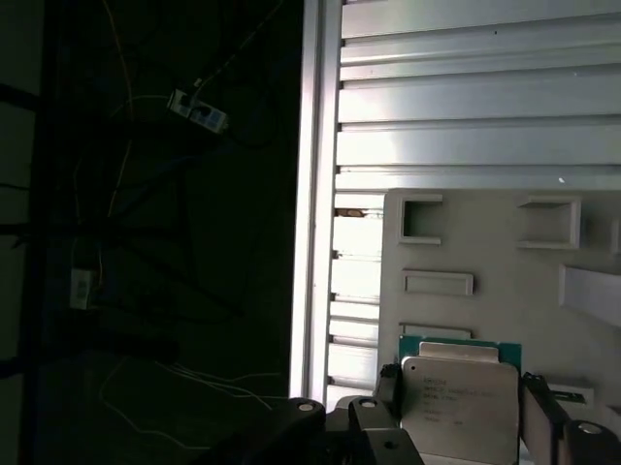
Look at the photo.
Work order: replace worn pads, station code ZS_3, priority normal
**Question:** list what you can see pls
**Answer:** A processor chip, black gripper jaws, a grey moulded plate, ribbed metal profiles, loose cables and a power strip-like box.

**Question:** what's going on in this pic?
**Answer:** A gripper is holding a CPU with a metal lid over a grey moulded plate on a ribbed metal surface, with a dark floor and cables off to the left.

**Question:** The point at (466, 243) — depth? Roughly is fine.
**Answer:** It's 32 cm away.

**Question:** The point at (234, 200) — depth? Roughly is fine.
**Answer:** Depth: 127 cm.

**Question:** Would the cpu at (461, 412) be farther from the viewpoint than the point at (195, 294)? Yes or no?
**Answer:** No

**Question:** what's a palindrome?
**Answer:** It's a word or phrase that reads the same forwards and backwards, like "level".

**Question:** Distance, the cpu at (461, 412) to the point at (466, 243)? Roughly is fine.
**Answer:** They're about 19 cm apart.

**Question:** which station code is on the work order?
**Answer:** ZS_3

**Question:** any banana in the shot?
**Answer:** No, none visible.

